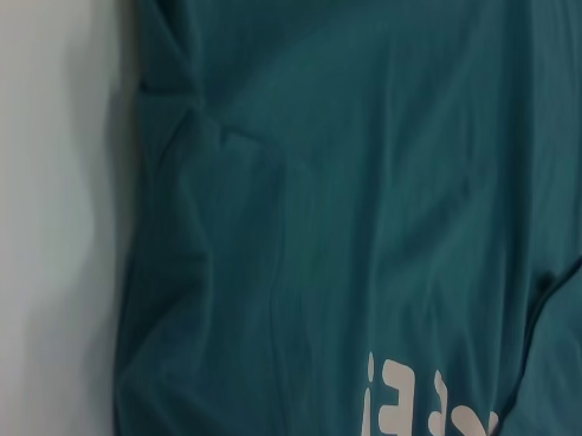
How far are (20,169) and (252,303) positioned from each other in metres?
0.094

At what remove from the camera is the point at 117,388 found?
0.211 meters

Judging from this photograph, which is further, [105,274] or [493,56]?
[493,56]

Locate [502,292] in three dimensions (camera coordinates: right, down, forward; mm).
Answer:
(129, 46, 451)

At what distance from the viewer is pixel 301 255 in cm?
28.7

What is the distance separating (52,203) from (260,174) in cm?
7.6

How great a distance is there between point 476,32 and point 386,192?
17.8cm

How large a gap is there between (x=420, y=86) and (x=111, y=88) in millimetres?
222

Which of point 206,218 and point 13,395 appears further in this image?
point 206,218

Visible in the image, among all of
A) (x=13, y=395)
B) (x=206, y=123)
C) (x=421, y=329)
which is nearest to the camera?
(x=13, y=395)

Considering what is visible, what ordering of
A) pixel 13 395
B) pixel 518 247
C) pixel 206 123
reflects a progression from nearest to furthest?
1. pixel 13 395
2. pixel 206 123
3. pixel 518 247

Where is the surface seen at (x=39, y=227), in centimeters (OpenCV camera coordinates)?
(-7.0, 0.3, 19.9)

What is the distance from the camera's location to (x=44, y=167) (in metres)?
0.203

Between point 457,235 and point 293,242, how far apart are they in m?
0.165

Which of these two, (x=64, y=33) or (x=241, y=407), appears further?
(x=241, y=407)

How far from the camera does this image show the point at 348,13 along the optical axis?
0.350m

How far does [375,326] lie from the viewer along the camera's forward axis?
33.8 cm

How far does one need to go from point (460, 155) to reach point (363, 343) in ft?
0.532

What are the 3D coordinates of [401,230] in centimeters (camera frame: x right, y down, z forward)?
(5.6, 0.7, 36.8)

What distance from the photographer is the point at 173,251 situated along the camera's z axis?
0.219 metres

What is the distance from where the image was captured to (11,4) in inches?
7.86

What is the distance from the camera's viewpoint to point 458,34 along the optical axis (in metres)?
0.458

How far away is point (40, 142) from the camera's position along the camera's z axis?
0.203 meters
